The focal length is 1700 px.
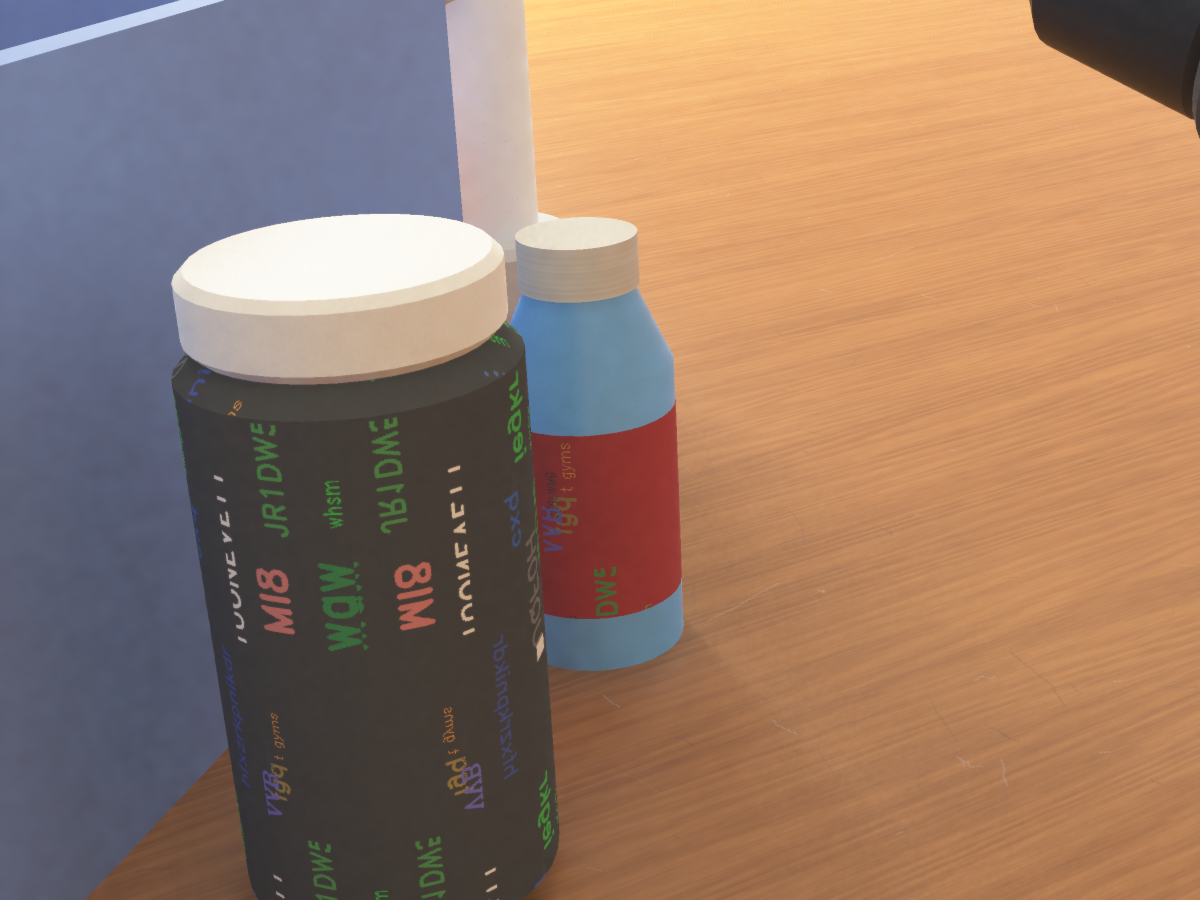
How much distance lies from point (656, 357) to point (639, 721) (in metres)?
0.089

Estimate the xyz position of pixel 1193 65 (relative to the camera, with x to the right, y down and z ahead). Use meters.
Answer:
(0.125, -0.081, 0.359)

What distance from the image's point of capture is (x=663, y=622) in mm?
439

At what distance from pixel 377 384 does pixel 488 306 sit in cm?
2.6

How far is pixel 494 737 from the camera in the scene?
12.70 inches

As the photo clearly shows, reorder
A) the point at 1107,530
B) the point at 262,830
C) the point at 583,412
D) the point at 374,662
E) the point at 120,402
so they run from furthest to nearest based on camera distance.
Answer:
the point at 1107,530 > the point at 583,412 > the point at 120,402 > the point at 262,830 > the point at 374,662

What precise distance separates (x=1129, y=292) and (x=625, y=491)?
1.185 feet

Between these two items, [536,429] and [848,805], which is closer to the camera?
[848,805]

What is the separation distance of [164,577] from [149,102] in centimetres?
10.3

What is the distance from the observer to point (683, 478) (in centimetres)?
54.6

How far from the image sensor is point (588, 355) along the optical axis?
0.407m

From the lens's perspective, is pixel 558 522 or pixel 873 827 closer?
pixel 873 827

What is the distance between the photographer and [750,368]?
0.639 metres

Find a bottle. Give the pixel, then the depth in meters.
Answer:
(600, 445), 0.411 meters

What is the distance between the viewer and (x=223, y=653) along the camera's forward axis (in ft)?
1.052

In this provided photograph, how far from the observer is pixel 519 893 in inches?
13.35

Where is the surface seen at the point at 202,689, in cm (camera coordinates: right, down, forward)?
(-9.3, 5.6, 39.7)

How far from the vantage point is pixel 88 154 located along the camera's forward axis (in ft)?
1.113
